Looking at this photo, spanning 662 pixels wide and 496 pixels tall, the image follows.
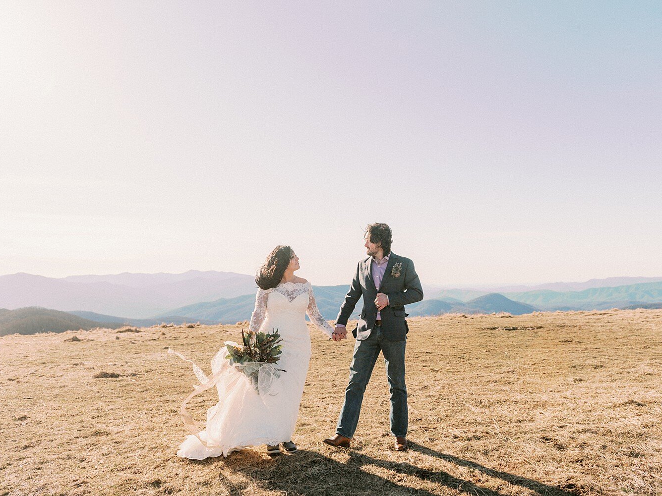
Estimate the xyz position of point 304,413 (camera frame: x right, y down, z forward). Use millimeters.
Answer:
(-530, 3332, 8381)

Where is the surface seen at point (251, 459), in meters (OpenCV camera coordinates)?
(-1.12, 2.97, 5.91)

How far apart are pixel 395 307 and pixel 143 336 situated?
1832 cm

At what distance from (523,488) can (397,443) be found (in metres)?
1.83

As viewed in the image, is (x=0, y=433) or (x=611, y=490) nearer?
(x=611, y=490)

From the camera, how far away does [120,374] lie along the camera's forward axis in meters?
12.8

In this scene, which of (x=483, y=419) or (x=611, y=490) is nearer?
(x=611, y=490)

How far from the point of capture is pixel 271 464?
18.8ft

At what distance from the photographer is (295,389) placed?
6156mm

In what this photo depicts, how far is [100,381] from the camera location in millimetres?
11970

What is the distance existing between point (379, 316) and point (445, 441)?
226cm

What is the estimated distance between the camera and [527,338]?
17.6 metres

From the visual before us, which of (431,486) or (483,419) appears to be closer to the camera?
(431,486)

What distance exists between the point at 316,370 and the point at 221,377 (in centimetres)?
730

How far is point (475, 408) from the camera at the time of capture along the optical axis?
825 centimetres

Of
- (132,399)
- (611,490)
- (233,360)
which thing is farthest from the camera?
(132,399)

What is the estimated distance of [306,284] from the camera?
667cm

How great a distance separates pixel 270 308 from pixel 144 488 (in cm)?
274

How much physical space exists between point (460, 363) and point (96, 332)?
19.8 metres

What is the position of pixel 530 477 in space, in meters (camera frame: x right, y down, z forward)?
(2.48, 2.86, 5.12)

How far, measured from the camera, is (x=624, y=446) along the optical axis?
5.83 m

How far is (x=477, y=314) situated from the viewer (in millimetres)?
26483

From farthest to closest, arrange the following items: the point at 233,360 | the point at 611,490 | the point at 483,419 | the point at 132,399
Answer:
the point at 132,399, the point at 483,419, the point at 233,360, the point at 611,490
